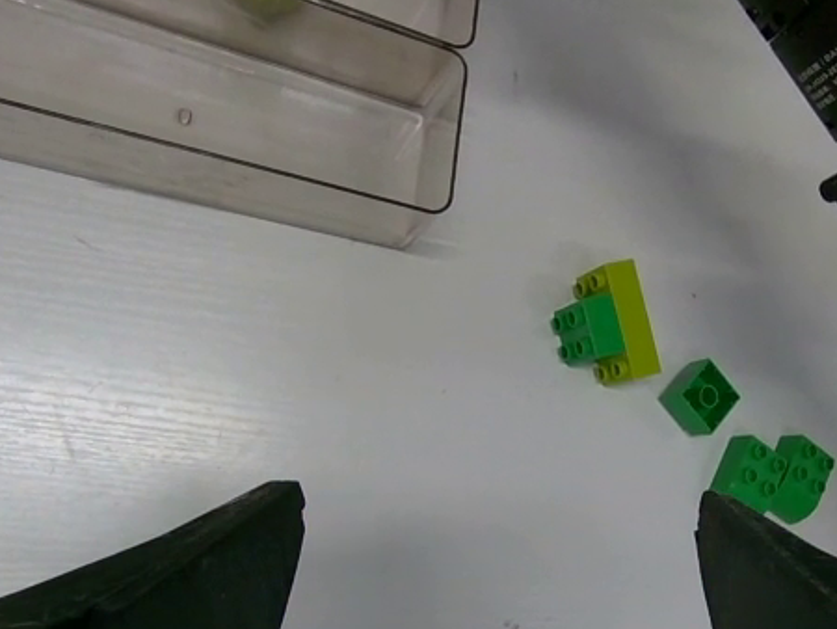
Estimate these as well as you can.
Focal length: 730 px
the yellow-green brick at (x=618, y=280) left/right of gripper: Right
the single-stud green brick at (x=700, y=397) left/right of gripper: Right
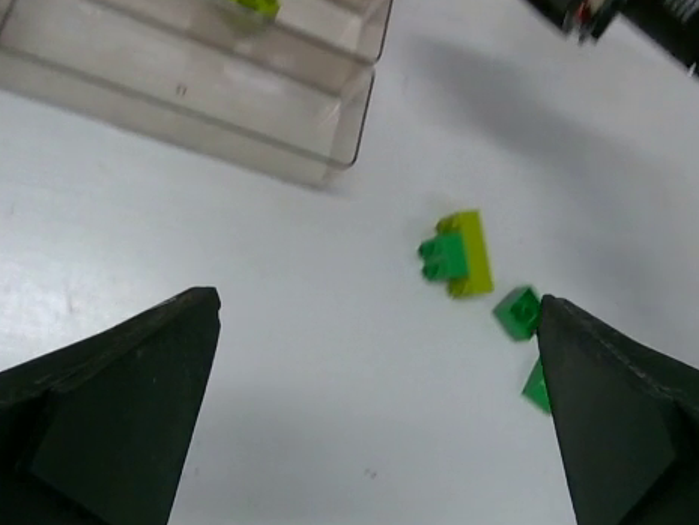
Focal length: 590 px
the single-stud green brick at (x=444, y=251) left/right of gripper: Right
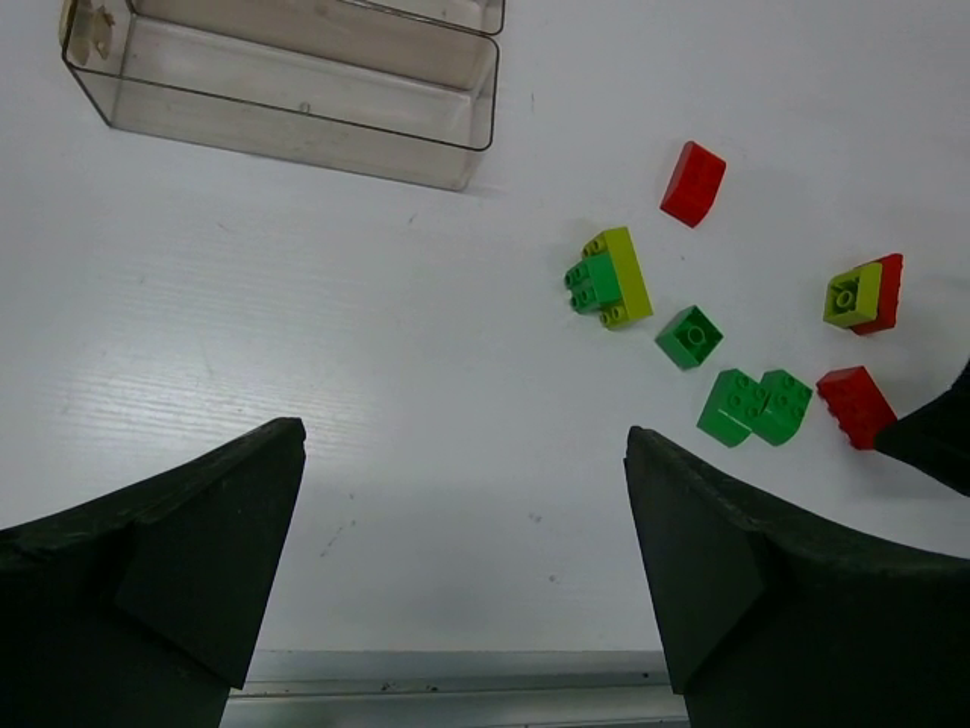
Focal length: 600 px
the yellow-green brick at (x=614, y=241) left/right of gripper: Right
